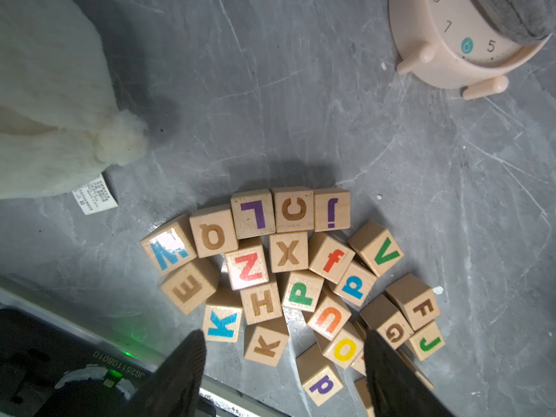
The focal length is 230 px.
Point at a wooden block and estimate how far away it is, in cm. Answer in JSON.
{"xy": [372, 242], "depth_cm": 19.0}
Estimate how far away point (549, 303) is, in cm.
27.3
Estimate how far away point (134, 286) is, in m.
0.194
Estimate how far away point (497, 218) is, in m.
0.241
